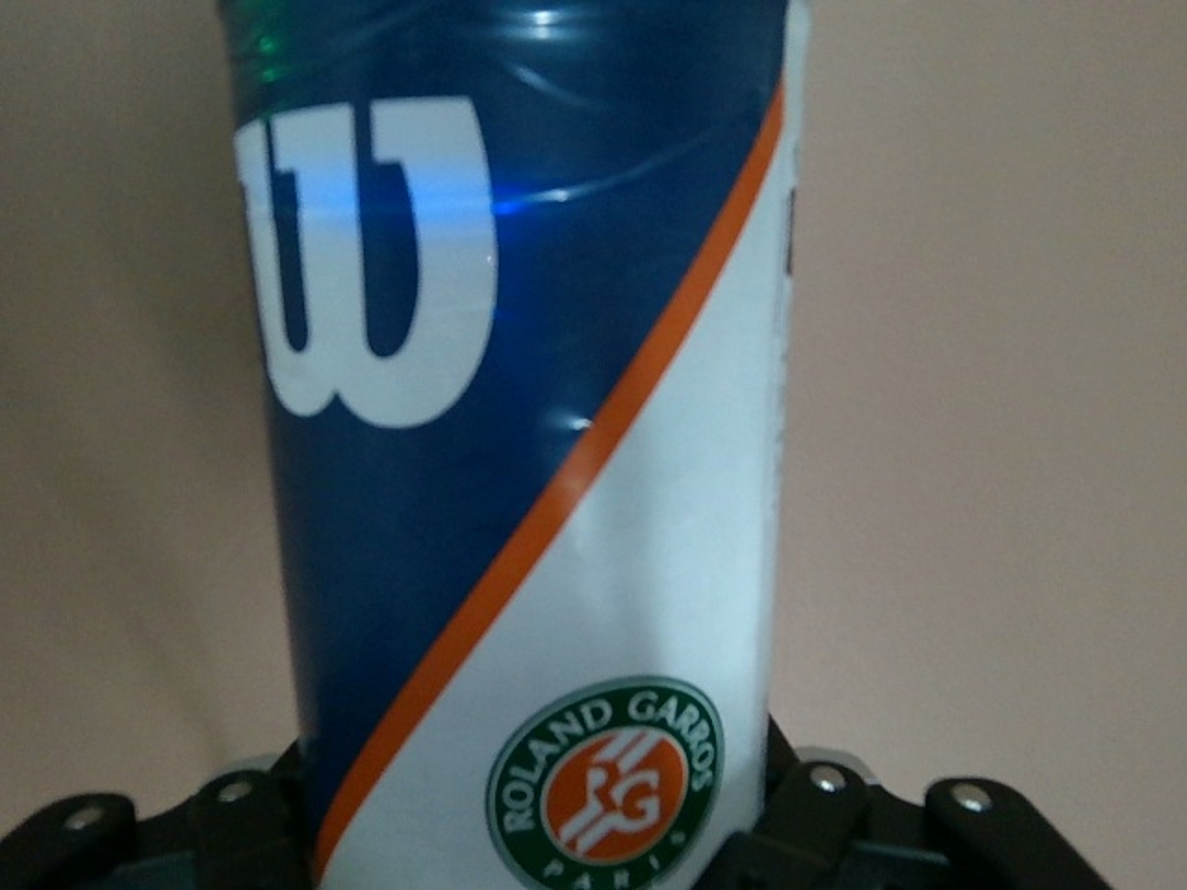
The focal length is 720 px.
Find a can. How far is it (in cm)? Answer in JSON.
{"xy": [536, 462], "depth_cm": 8.3}
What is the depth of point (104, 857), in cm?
9.7
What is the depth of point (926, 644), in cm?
25.8
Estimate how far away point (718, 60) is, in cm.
8.0
